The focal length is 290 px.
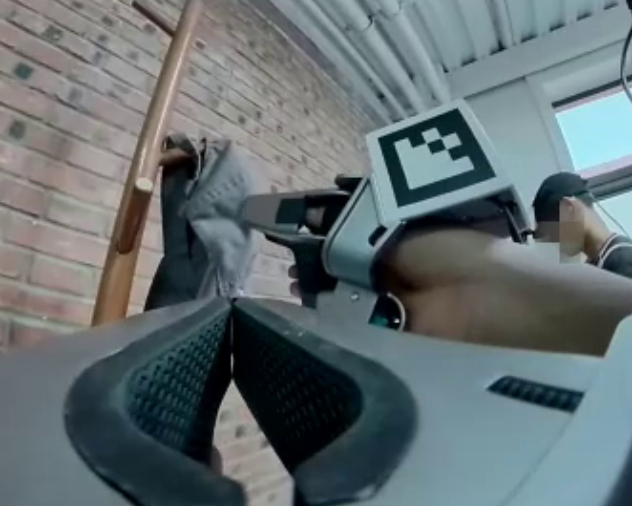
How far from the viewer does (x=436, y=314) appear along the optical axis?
6.26 inches

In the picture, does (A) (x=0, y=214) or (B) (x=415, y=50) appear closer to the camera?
(A) (x=0, y=214)

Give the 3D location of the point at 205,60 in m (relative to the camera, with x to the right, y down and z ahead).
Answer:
(-0.306, -0.561, 0.669)

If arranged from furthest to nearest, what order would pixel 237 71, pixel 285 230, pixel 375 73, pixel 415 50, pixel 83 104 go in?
1. pixel 375 73
2. pixel 415 50
3. pixel 237 71
4. pixel 83 104
5. pixel 285 230

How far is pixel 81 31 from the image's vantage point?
0.35 meters

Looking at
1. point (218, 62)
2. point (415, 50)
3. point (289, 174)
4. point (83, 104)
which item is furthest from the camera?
point (415, 50)

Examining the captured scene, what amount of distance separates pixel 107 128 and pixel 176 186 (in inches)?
14.12

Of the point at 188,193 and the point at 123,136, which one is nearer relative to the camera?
the point at 188,193

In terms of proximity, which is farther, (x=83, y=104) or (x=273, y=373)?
(x=83, y=104)

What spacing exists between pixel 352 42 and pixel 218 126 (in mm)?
1129

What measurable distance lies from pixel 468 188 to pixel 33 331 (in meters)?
0.61

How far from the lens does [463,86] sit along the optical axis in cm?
198.9

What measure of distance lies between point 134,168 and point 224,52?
741mm

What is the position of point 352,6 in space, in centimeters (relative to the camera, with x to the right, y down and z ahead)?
(24.4, -108.7, 103.6)

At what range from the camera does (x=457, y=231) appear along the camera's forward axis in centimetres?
15.7

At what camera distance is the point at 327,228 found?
0.20m

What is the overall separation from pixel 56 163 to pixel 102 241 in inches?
7.03

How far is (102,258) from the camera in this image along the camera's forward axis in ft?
1.52

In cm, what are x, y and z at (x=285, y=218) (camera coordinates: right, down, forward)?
(-2.1, -2.4, 20.9)

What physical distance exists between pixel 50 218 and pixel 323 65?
57.78 inches

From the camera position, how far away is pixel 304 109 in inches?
44.11

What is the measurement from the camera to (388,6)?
1.05 metres

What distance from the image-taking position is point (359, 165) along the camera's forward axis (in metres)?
1.55
